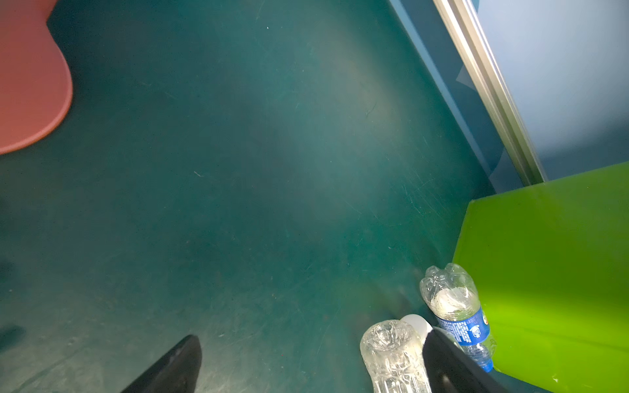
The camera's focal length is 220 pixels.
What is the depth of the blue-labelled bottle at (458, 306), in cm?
27.6
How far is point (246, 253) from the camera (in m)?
0.184
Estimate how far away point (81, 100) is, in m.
0.141
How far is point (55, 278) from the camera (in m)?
0.125
